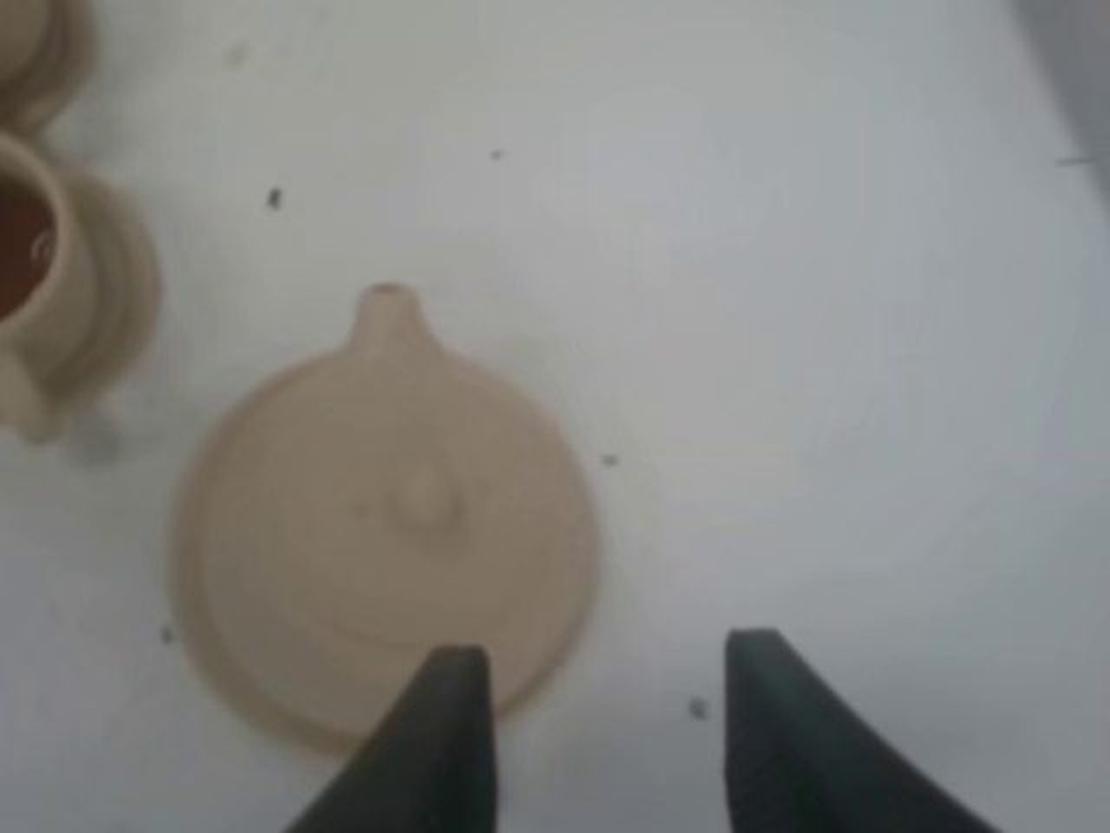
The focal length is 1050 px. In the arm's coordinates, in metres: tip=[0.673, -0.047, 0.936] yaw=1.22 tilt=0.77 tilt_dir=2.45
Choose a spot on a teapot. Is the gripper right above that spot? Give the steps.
Teapot: at (398, 521)
Going straight down, the gripper lands at: (349, 729)
Offset right in the image ~ 0.010 m
Offset up in the image ~ 0.052 m
Image right, in the arm's axes = (cos(yaw), sin(yaw)) = (cos(1.22), sin(1.22)) = (0.344, 0.939)
Image up, in the arm's axes = (-sin(yaw), cos(yaw)) = (-0.939, 0.344)
Move = offset right * image right + offset up * image up = 0.010 * (0.344, 0.939) + 0.052 * (-0.939, 0.344) = (-0.045, 0.027) m
New position = tip + move = (0.673, -0.047) + (-0.045, 0.027) = (0.628, -0.020) m
Length of the move = sqrt((-0.045)**2 + 0.027**2) = 0.052 m
Lined up (within 0.02 m)? 0.052 >= 0.02, so no
